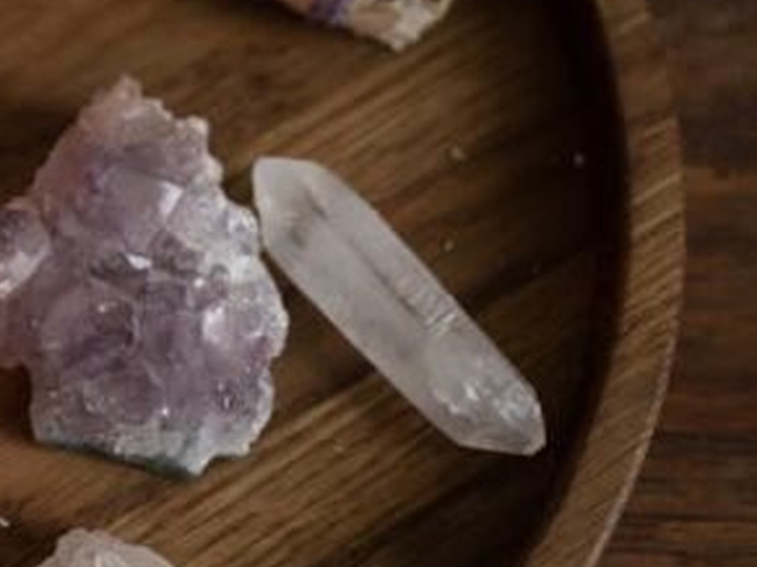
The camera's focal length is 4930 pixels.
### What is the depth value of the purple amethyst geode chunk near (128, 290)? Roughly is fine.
81 cm.

